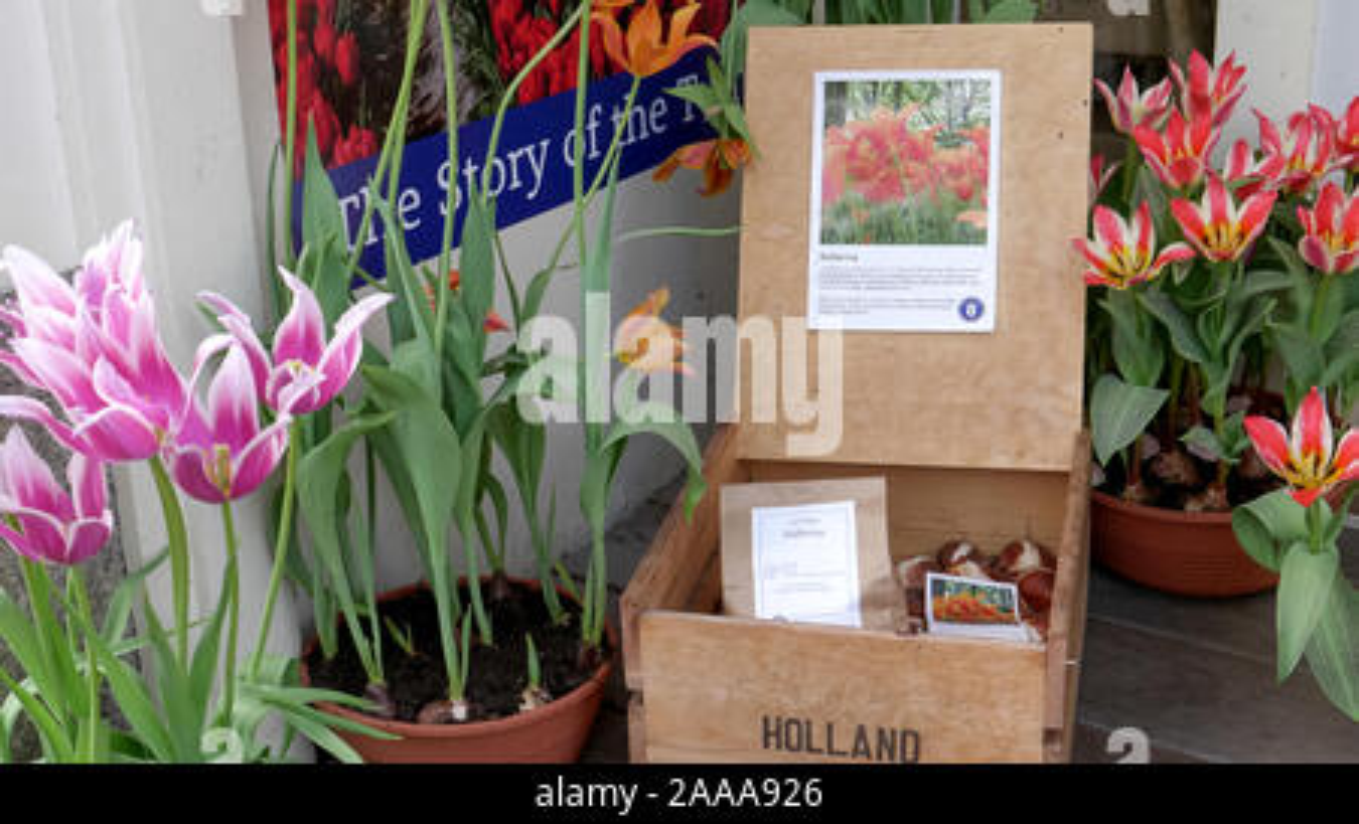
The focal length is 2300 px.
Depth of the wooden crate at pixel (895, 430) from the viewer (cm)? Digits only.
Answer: 185
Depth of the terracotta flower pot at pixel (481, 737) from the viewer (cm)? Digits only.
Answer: 165
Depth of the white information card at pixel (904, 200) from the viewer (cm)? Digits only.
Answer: 184
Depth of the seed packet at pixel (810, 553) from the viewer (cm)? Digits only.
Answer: 176
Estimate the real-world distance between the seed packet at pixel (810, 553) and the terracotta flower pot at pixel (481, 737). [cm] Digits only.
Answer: 29
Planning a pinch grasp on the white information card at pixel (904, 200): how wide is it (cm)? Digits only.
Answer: 15
